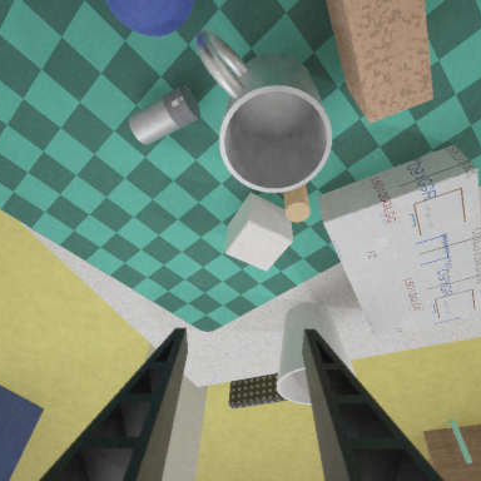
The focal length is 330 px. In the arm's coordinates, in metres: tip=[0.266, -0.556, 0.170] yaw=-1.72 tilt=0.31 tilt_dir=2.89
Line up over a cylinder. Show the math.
Cylinder: at (297, 204)
Where the gripper would land: (255, 133)
Offset right in the image ≈ 0.032 m
Offset up in the image ≈ -0.024 m
Image right, in the arm's axes = (cos(yaw), sin(yaw)) = (cos(-1.72), sin(-1.72)) = (-0.149, -0.989)
Image up, in the arm's axes = (-sin(yaw), cos(yaw)) = (0.989, -0.149)
Move = offset right · image right + offset up · image up = 0.032 · (-0.149, -0.989) + (-0.024) · (0.989, -0.149) = (-0.029, -0.028) m
Target = tip + move = (0.266, -0.556) + (-0.029, -0.028) = (0.237, -0.584) m
Length of the move = √((-0.029)² + (-0.028)²) = 0.040 m
Lined up before the move (within 0.02 m)? 0.040 ≥ 0.02, so no
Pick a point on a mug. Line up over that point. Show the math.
Mug: at (267, 123)
Where the gripper would land: (255, 133)
Offset right in the image ≈ 0.009 m
Offset up in the image ≈ 0.008 m
Image right, in the arm's axes = (cos(yaw), sin(yaw)) = (cos(-1.72), sin(-1.72)) = (-0.149, -0.989)
Image up, in the arm's axes = (-sin(yaw), cos(yaw)) = (0.989, -0.149)
Move = offset right · image right + offset up · image up = 0.009 · (-0.149, -0.989) + 0.008 · (0.989, -0.149) = (0.007, -0.010) m
Target = tip + move = (0.266, -0.556) + (0.007, -0.010) = (0.273, -0.566) m
Length of the move = √(0.007² + (-0.010)²) = 0.012 m
Lined up before the move (within 0.02 m)? 0.012 < 0.02, so yes
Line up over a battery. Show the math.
Battery: at (164, 115)
Where the gripper would land: (255, 133)
Offset right in the image ≈ -0.068 m
Offset up in the image ≈ 0.020 m
Image right, in the arm's axes = (cos(yaw), sin(yaw)) = (cos(-1.72), sin(-1.72)) = (-0.149, -0.989)
Image up, in the arm's axes = (-sin(yaw), cos(yaw)) = (0.989, -0.149)
Move = offset right · image right + offset up · image up = -0.068 · (-0.149, -0.989) + 0.020 · (0.989, -0.149) = (0.030, 0.064) m
Target = tip + move = (0.266, -0.556) + (0.030, 0.064) = (0.296, -0.492) m
Length of the move = √(0.030² + 0.064²) = 0.071 m
Lined up before the move (within 0.02 m)? 0.071 ≥ 0.02, so no
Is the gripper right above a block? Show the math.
Block: at (258, 232)
Where the gripper would land: (255, 133)
Offset right in the image ≈ 0.005 m
Offset up in the image ≈ -0.073 m
Image right, in the arm's axes = (cos(yaw), sin(yaw)) = (cos(-1.72), sin(-1.72)) = (-0.149, -0.989)
Image up, in the arm's axes = (-sin(yaw), cos(yaw)) = (0.989, -0.149)
Move = offset right · image right + offset up · image up = 0.005 · (-0.149, -0.989) + (-0.073) · (0.989, -0.149) = (-0.073, 0.006) m
Target = tip + move = (0.266, -0.556) + (-0.073, 0.006) = (0.193, -0.550) m
Length of the move = √((-0.073)² + 0.006²) = 0.073 m
Lined up (within 0.02 m)? 0.073 ≥ 0.02, so no
